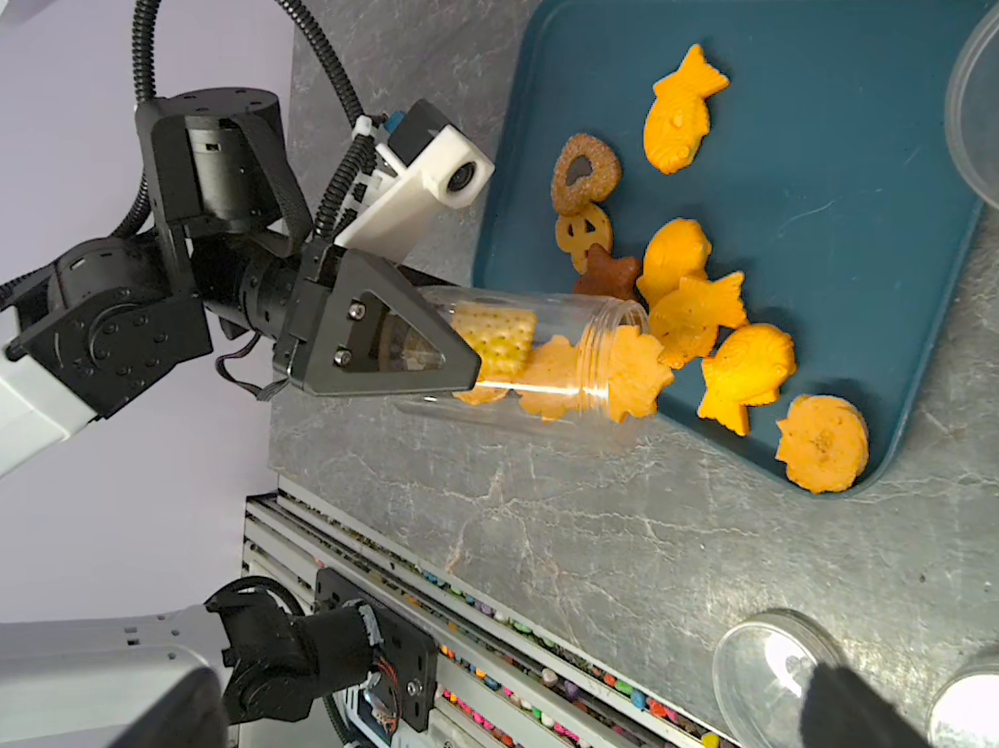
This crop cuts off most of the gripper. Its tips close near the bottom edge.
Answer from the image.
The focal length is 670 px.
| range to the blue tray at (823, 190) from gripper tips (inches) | 11.7 |
